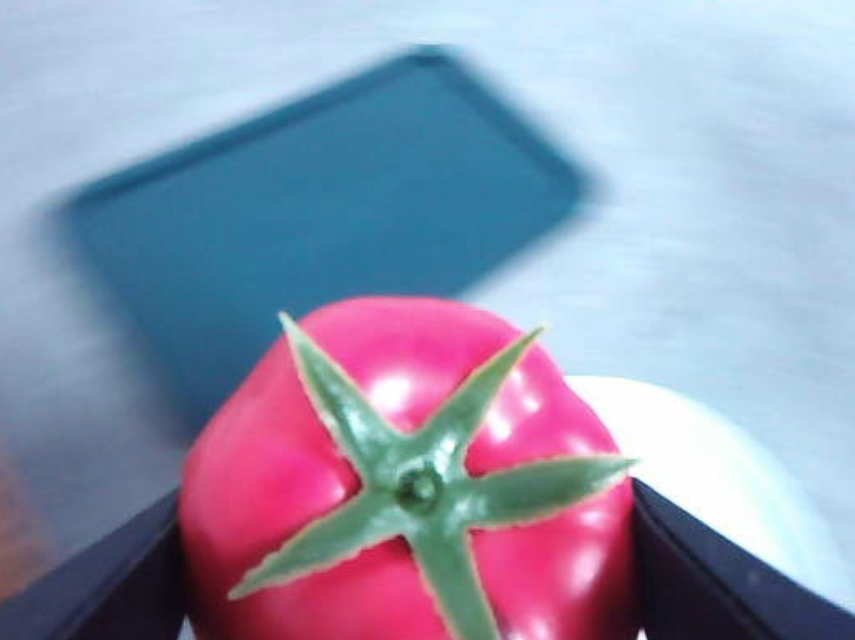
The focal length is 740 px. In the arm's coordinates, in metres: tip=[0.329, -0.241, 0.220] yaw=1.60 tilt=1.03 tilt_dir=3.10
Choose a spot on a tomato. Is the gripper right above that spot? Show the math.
Tomato: at (409, 588)
Where the gripper would land: (418, 503)
Gap right in the image ≈ -0.003 m
Gap up in the image ≈ -0.018 m
Image right, in the arm's axes = (cos(yaw), sin(yaw)) = (cos(1.60), sin(1.60)) = (-0.029, 1.000)
Image up, in the arm's axes = (-sin(yaw), cos(yaw)) = (-1.000, -0.029)
Move = gap right * image right + gap up * image up = -0.003 * (-0.029, 1.000) + (-0.018) * (-1.000, -0.029) = (0.018, -0.002) m
Goal = tip + move = (0.329, -0.241) + (0.018, -0.002) = (0.347, -0.243) m
Length of the move = sqrt(0.018^2 + (-0.002)^2) = 0.018 m
Lined up (within 0.02 m)? 0.018 < 0.02, so yes
